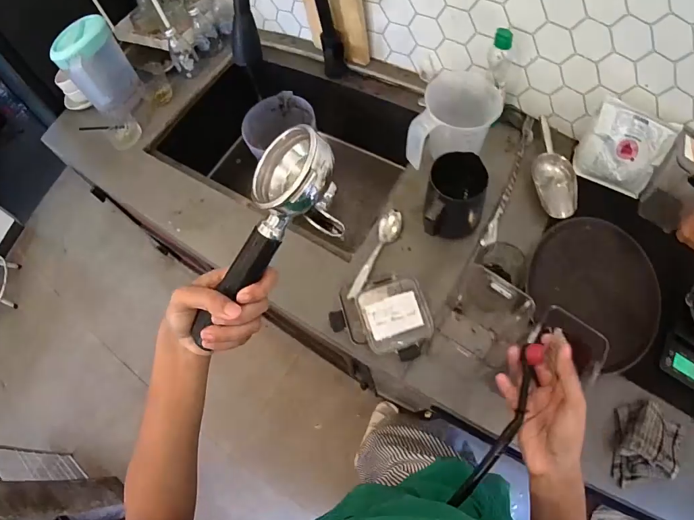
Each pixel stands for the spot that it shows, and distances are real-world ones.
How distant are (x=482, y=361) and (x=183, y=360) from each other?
45.1cm

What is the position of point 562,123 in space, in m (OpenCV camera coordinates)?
(0.448, -0.275, 0.737)

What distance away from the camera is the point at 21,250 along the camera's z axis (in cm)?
179.0

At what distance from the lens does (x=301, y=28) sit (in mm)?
918

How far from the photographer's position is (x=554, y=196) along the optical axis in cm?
69.0

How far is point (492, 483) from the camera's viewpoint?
0.50 metres

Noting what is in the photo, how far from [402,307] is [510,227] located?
0.25 meters

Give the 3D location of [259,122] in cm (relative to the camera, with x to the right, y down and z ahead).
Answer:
(-19.5, -31.3, 89.4)

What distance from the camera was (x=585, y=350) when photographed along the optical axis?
48.4 cm

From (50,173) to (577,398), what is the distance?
2.96 meters

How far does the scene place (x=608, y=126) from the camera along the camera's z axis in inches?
23.06

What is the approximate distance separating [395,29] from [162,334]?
0.74 m

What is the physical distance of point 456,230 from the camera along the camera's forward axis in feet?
2.29

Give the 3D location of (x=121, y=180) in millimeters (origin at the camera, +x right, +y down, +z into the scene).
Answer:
(-560, -198, 911)

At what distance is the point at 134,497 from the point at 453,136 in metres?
0.69

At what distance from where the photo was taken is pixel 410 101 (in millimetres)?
852

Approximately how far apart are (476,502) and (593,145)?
2.017ft

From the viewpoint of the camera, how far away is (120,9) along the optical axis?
945 mm
